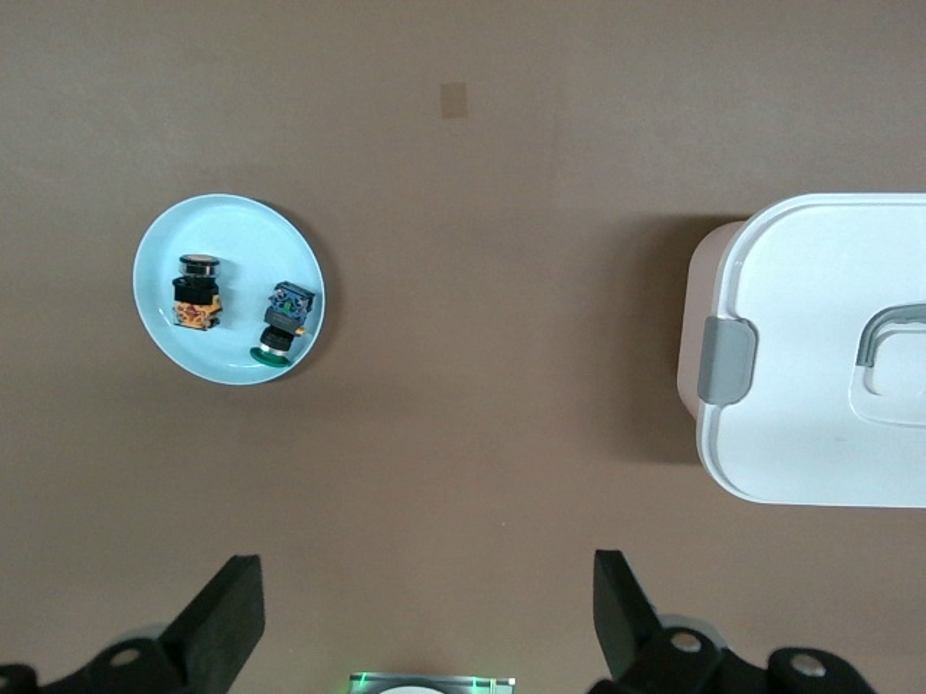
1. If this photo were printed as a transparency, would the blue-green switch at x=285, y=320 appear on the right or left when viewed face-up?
left
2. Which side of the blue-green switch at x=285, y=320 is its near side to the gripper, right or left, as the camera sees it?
right
